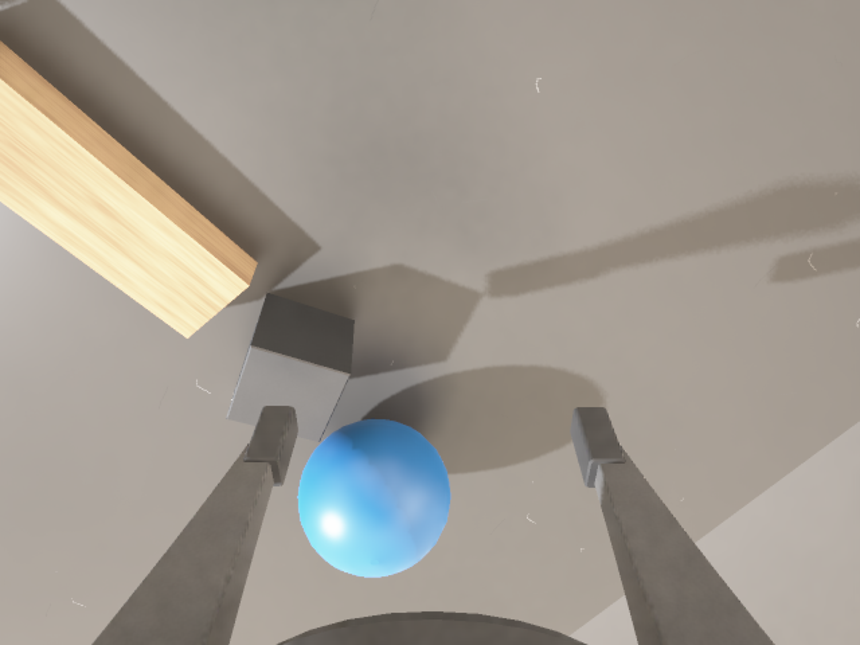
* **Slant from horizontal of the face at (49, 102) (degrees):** 90
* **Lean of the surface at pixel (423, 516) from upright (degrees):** 42
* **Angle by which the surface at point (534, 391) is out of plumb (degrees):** 90
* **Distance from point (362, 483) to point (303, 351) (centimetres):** 5
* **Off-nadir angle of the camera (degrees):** 34
